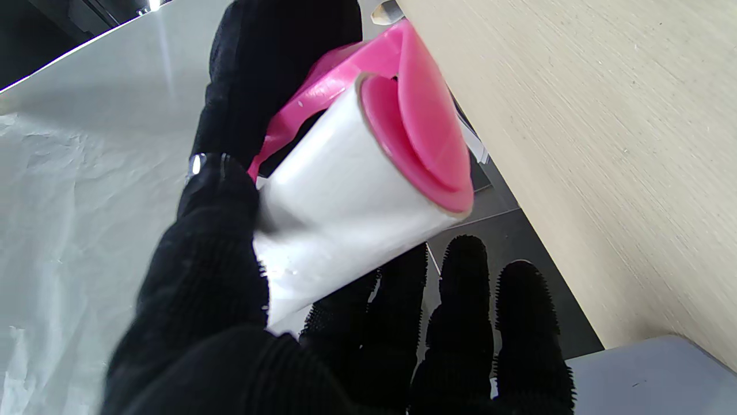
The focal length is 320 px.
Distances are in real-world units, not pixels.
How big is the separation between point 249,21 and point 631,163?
29.6cm

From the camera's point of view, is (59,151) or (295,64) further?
(59,151)

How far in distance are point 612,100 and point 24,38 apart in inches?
165.93

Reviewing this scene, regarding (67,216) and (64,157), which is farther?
(64,157)

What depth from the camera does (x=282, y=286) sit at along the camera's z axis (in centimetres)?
10.6

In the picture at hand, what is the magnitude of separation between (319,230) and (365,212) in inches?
0.63

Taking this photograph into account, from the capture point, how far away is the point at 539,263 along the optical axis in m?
0.520

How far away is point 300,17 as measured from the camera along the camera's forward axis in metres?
0.139

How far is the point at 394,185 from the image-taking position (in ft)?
0.247

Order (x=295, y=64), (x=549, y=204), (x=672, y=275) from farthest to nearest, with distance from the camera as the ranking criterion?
(x=549, y=204) → (x=672, y=275) → (x=295, y=64)

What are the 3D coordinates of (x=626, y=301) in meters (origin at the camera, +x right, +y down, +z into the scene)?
(0.274, 0.088, 0.320)

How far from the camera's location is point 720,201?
7.65 inches

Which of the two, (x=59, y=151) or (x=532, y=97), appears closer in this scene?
(x=532, y=97)

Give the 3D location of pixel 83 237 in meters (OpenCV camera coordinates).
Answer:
(-0.567, 0.044, 0.639)

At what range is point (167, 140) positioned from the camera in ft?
2.483

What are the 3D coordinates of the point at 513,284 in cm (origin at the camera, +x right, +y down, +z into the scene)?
(5.4, 2.4, 11.2)

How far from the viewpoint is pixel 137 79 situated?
858 mm

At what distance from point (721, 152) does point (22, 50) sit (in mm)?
4195

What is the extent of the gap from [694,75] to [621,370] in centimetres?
22.0

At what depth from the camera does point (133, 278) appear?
584 millimetres

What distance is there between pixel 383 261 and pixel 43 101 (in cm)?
124.8

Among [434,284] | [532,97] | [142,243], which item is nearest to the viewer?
[532,97]

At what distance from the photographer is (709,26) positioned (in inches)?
6.54
